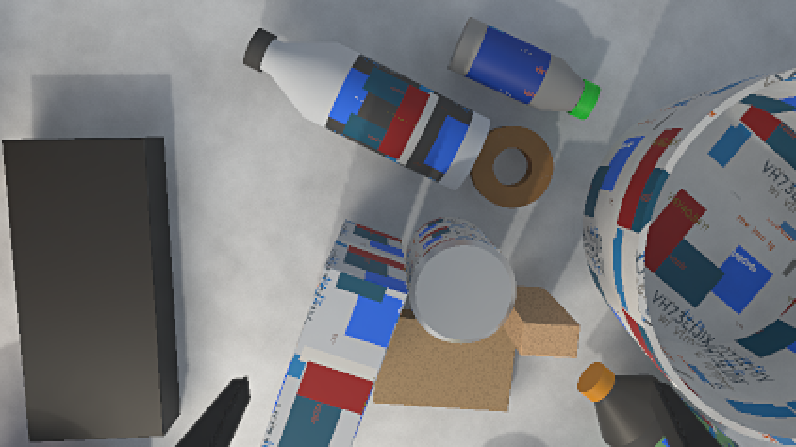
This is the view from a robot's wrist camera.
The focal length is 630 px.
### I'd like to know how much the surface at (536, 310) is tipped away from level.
90°

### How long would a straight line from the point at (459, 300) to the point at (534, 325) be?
2.2in

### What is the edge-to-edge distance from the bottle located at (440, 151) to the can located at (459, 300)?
1.0in

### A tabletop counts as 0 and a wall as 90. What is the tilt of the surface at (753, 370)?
84°

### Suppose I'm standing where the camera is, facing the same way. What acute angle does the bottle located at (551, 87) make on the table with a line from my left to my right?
23°

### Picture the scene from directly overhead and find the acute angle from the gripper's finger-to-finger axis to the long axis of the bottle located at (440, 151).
26°

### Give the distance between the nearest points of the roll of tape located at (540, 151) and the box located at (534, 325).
2.7in

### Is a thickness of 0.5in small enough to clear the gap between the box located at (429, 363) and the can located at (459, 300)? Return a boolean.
False

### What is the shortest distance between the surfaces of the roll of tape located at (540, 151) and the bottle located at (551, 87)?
0.7in

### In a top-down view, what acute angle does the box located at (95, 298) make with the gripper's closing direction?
89°

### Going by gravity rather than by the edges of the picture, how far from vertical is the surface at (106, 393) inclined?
90°

